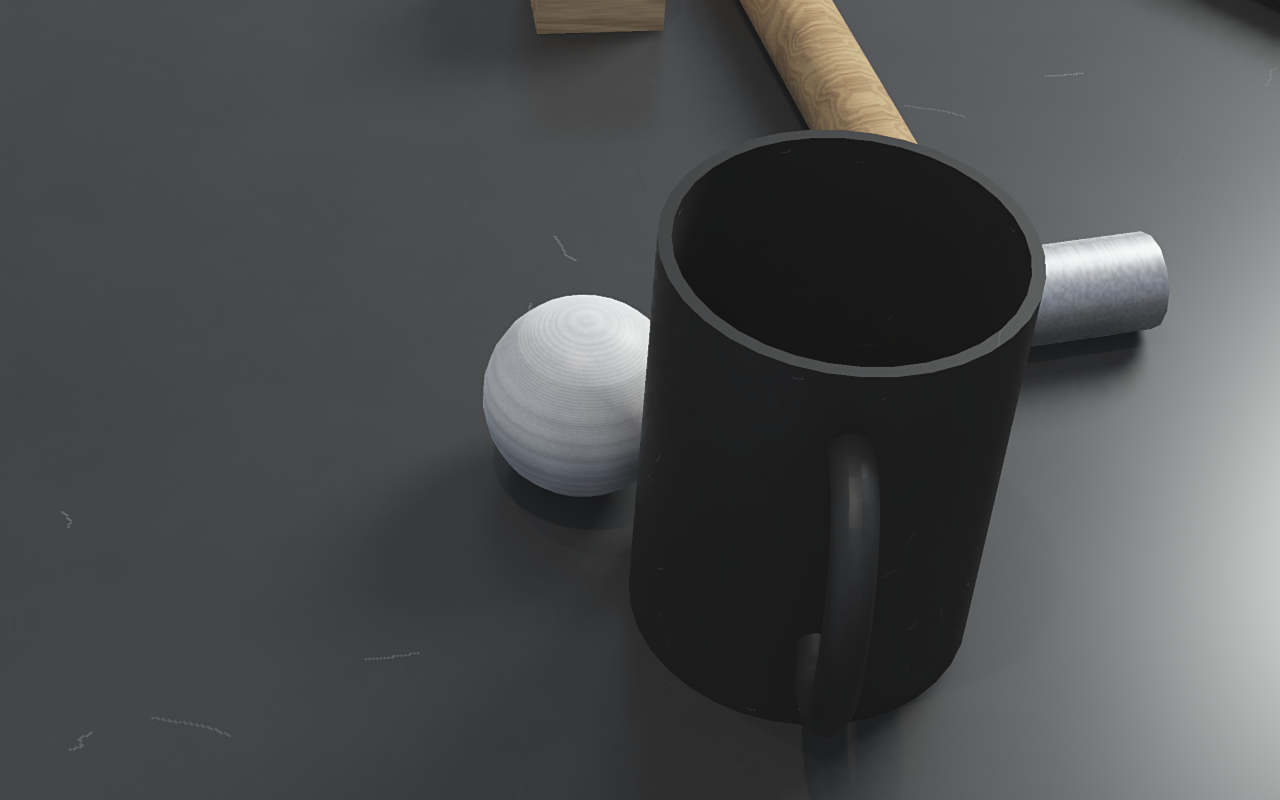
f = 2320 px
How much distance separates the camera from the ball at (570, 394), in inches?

Its depth is about 21.6 inches.

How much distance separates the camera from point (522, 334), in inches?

Its depth is about 22.0 inches.

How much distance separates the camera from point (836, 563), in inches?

Its depth is about 17.9 inches.

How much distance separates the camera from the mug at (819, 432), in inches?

Its depth is about 18.5 inches.

